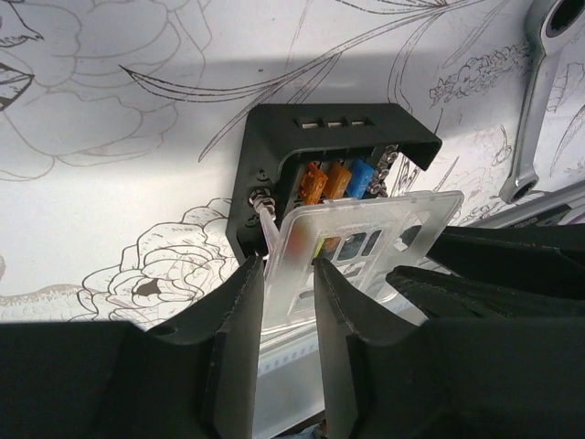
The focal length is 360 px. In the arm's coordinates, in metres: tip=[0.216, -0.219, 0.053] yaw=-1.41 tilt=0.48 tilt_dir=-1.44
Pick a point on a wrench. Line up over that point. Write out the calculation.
Wrench: pixel (553, 22)
Going straight down, the gripper lands at: (278, 263)
Offset right in the image ≈ 0.173 m
Offset up in the image ≈ 0.051 m
Image right, in the arm's axes = (cos(yaw), sin(yaw)) = (cos(-1.41), sin(-1.41)) = (0.160, -0.987)
Image up, in the arm's axes = (-sin(yaw), cos(yaw)) = (0.987, 0.160)
Move = offset right · image right + offset up · image up = 0.173 · (0.160, -0.987) + 0.051 · (0.987, 0.160) = (0.078, -0.163) m
Target = tip + move = (0.216, -0.219) + (0.078, -0.163) = (0.294, -0.382) m
Distance to move = √(0.078² + (-0.163)²) = 0.181 m
Lined up to begin with (within 0.02 m)? 0.181 ≥ 0.02, so no
